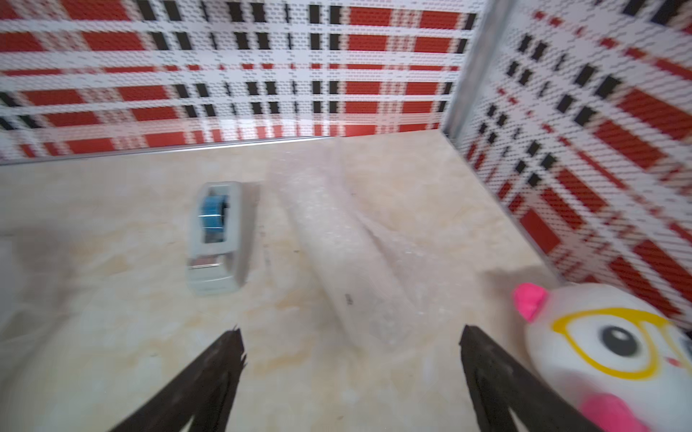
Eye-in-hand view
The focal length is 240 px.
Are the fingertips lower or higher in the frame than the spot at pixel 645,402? Higher
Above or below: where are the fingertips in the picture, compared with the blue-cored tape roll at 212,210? Below
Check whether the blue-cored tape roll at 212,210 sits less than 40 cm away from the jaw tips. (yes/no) Yes
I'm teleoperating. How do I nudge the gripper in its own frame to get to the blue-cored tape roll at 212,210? Left: 14.9 cm / down: 2.8 cm / forward: 17.2 cm
